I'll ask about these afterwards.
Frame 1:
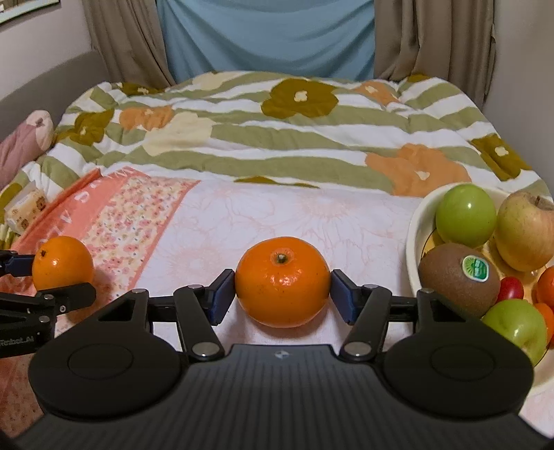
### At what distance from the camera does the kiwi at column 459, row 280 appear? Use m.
0.129

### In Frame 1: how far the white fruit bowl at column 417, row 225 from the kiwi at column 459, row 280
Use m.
0.054

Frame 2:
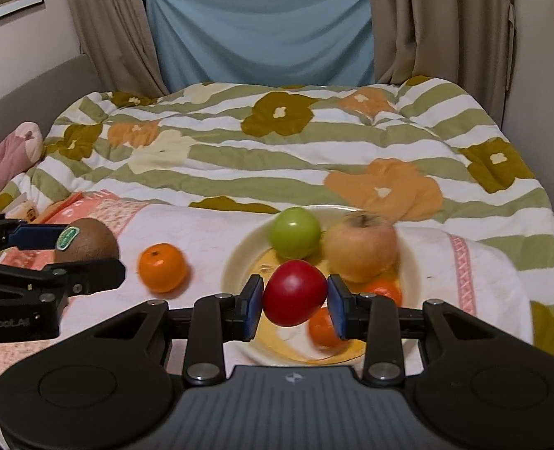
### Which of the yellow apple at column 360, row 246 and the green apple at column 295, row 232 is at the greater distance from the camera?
green apple

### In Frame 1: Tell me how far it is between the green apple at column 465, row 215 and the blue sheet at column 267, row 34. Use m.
1.354

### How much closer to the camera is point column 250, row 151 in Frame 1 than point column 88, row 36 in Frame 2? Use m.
0.595

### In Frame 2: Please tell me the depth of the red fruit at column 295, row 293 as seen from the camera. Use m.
0.133

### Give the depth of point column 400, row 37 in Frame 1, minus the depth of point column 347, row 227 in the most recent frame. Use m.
0.549

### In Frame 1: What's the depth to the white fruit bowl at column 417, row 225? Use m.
0.171

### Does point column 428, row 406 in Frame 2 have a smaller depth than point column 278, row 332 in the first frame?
Yes

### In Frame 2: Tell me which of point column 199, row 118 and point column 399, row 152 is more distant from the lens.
point column 199, row 118

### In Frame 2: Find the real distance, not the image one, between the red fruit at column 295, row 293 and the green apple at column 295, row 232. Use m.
0.183

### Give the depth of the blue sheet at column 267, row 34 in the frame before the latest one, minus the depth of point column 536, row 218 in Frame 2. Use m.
0.639

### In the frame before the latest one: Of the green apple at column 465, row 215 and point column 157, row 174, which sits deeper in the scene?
point column 157, row 174

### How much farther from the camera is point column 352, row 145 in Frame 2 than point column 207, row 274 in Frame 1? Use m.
0.597

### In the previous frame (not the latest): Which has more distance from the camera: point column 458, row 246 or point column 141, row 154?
point column 141, row 154

